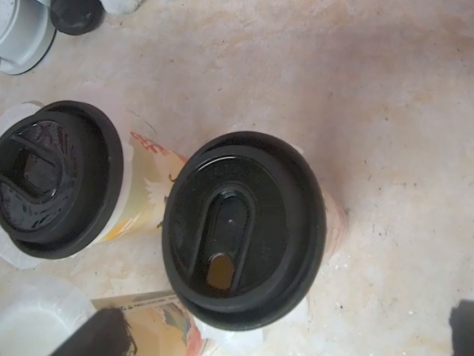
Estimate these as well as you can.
Getting the black lid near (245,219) to the cup means moving it which way on screen, right or left? Answer: Left
Which way, closer to the camera or farther from it, must the cup be carried to arrive at the black lid? Answer: Closer
vertically in the picture, does the cup go down or up to reach the black lid? Answer: Up
Given a 48 mm finger opening, is the black lid too wide? Return a boolean. Answer: True
